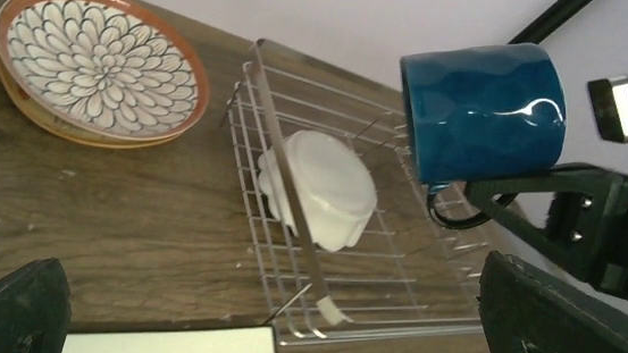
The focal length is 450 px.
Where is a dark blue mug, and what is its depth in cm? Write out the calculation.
Pixel: (485, 107)
Opposite edges: (477, 48), (494, 177)
Size in pixels = √((494 − 477)² + (177 − 48)²) = 130 px
Physical size ≈ 7.9 cm
Depth = focal length × physical size ÷ size in pixels = 450 × 7.9 ÷ 130 = 27.3 cm
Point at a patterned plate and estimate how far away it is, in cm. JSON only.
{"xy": [101, 61], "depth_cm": 45.8}
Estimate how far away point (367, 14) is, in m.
0.73
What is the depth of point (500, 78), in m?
0.26
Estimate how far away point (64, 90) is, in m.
0.41
